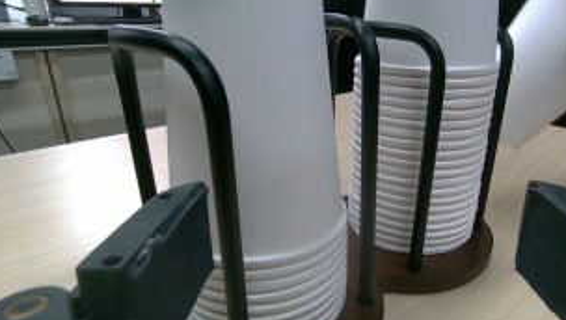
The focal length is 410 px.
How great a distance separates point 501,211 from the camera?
27.9cm

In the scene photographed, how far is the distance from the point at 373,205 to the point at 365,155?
2.2 centimetres

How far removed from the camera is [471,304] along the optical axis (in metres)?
0.19

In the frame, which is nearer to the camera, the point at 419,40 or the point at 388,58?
the point at 419,40

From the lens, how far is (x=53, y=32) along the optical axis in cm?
138.4

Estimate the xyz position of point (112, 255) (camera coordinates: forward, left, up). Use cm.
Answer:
(6.6, 2.7, -1.5)

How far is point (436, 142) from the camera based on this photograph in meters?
0.17

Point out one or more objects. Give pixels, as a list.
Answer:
- wire hoops (216,186)

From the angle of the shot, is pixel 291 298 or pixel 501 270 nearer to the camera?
pixel 291 298

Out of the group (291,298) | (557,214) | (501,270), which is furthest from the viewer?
(501,270)

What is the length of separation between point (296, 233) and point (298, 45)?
65 mm

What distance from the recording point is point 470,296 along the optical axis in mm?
195

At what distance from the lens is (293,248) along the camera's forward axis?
0.14m

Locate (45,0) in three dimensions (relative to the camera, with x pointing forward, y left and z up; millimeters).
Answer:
(1652, 891, 600)

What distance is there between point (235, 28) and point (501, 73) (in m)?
0.15

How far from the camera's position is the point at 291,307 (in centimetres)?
15.0

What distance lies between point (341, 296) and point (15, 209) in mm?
266

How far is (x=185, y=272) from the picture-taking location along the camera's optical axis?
8.3 cm
